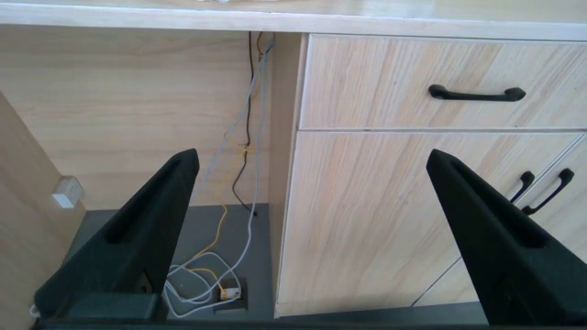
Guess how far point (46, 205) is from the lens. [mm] about 959 mm
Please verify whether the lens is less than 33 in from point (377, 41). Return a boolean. true
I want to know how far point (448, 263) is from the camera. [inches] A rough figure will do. about 32 in
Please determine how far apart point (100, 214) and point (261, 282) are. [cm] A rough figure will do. about 70 cm
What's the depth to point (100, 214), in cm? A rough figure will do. about 118 cm
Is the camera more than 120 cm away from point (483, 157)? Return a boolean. false
